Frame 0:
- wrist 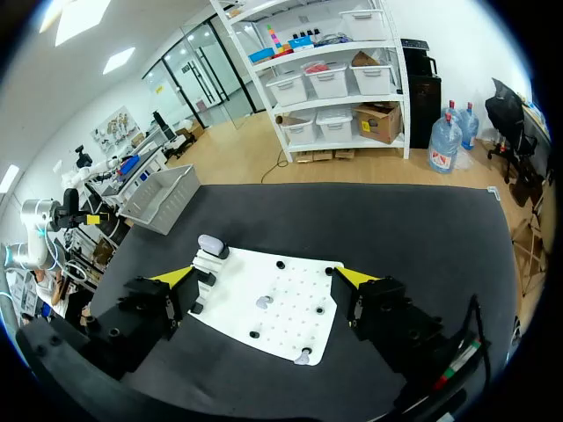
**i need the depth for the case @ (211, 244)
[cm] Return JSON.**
{"value_cm": 31.5}

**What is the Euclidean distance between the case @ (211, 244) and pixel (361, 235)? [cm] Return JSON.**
{"value_cm": 25.7}

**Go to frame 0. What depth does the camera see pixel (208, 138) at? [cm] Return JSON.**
{"value_cm": 351.4}

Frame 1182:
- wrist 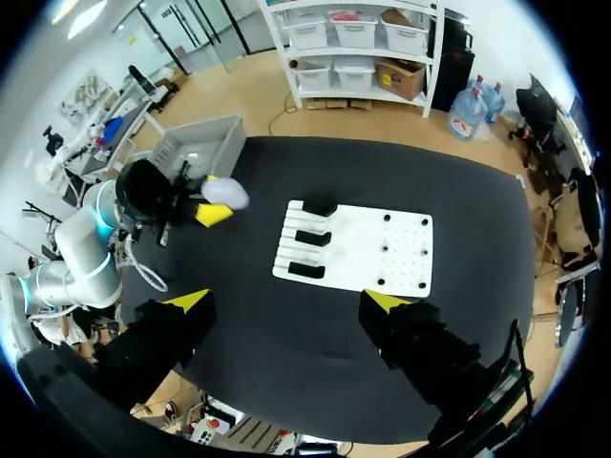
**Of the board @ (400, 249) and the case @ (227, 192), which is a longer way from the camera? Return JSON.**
{"value": "board"}

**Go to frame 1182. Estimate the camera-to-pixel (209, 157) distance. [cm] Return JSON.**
{"value_cm": 55.8}

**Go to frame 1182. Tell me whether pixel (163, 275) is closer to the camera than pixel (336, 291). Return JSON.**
{"value": false}

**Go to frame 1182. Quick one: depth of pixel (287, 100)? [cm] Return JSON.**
{"value_cm": 173.6}

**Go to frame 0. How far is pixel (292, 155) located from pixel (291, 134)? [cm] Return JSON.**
{"value_cm": 26.0}

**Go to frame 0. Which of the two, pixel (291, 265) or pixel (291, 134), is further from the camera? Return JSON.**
{"value": "pixel (291, 134)"}

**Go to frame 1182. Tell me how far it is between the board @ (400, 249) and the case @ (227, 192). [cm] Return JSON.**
{"value_cm": 30.0}

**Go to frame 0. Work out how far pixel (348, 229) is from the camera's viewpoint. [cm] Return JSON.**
{"value_cm": 29.6}

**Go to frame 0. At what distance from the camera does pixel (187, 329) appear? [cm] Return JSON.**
{"value_cm": 26.3}

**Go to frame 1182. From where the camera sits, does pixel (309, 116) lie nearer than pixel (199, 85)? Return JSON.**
{"value": true}

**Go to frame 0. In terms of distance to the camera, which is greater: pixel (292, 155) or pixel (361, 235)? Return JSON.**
{"value": "pixel (292, 155)"}

